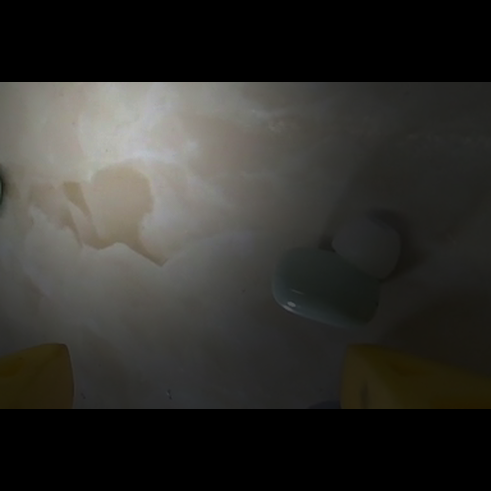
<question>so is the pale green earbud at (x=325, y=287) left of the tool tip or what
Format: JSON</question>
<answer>{"estimate": false}</answer>
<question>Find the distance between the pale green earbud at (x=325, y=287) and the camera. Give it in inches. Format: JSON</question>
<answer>{"estimate_in": 3.7}</answer>
